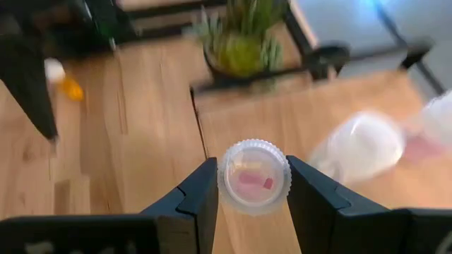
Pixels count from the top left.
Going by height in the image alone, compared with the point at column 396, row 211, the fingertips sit higher.
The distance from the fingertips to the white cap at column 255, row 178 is 0.6 inches.
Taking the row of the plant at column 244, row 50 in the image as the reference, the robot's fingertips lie below it.
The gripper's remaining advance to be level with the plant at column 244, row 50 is 9.0 inches.
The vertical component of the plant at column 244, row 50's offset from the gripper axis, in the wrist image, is 1.8 inches up.
